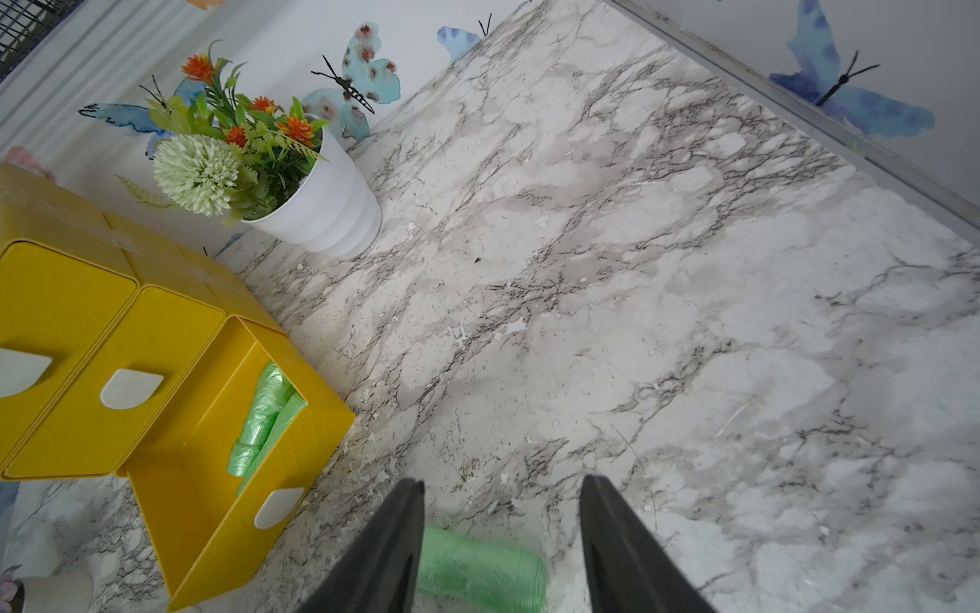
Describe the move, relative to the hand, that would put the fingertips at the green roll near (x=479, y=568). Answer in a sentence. That's 11 millimetres to the left, 172 millimetres down and 74 millimetres forward.
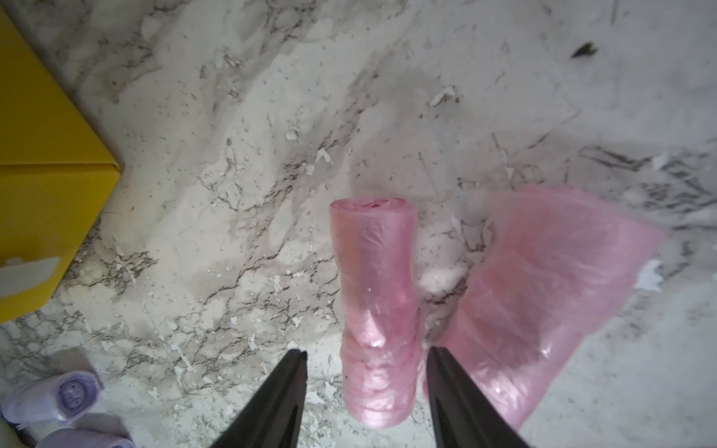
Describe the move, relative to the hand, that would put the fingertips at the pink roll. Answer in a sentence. That's 6 millimetres to the right, 12 millimetres up and 19 millimetres forward.
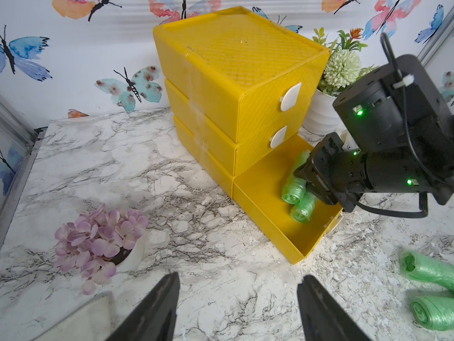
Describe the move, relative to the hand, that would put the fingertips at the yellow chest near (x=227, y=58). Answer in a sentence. That's 12 millimetres to the left, 101 millimetres up and 226 millimetres forward.
